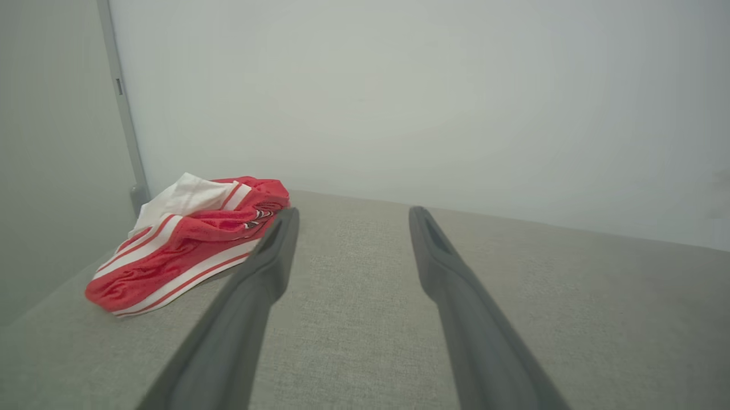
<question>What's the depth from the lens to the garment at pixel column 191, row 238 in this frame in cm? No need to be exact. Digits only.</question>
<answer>26</answer>
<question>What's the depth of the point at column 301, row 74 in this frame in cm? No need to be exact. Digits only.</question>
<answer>60</answer>
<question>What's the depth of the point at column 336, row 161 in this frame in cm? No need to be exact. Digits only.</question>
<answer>66</answer>
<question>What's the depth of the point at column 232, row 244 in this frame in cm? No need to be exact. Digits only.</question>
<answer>30</answer>
